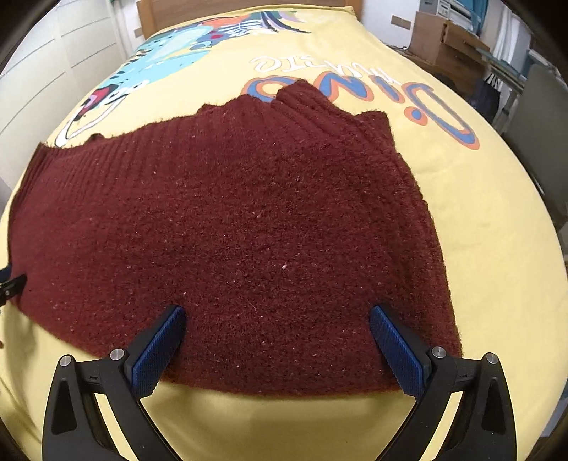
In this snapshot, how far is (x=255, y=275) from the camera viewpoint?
10.6 centimetres

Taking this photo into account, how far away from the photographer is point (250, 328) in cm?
9.7

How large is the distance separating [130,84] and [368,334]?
68.5 centimetres

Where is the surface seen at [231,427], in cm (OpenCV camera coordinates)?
(-2.5, 9.8, 8.2)

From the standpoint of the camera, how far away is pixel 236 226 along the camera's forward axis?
11.4 cm

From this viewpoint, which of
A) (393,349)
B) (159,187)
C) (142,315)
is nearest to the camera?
(393,349)

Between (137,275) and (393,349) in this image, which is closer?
(393,349)

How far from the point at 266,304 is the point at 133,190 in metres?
0.12

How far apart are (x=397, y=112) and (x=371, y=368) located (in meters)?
0.26

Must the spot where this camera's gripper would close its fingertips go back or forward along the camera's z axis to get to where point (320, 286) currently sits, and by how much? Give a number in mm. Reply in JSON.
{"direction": "back", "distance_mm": 26}

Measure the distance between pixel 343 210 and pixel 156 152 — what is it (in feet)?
0.47

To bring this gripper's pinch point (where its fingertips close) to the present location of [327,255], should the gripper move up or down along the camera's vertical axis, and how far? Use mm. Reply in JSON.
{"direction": "up", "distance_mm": 29}

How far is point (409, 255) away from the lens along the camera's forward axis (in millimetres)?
104

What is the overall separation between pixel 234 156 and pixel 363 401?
161 mm

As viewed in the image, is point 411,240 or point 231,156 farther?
point 231,156

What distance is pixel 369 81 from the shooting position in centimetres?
25.7

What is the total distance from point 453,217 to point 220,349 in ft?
0.62

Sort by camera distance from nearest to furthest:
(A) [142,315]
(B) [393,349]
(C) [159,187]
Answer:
1. (B) [393,349]
2. (A) [142,315]
3. (C) [159,187]

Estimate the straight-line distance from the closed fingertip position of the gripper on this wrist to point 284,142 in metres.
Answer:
0.10

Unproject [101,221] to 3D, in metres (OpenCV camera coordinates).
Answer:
(-0.127, -0.014, 0.117)

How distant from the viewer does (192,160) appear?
13.2cm

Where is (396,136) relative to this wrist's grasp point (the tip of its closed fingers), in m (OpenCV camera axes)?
(0.113, -0.140, 0.048)

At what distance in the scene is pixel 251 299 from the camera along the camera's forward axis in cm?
10.2

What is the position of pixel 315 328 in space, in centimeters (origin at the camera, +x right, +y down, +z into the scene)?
(1.7, 4.1, 9.7)

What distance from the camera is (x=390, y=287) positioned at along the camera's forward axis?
102 millimetres

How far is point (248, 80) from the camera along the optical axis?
0.25 metres
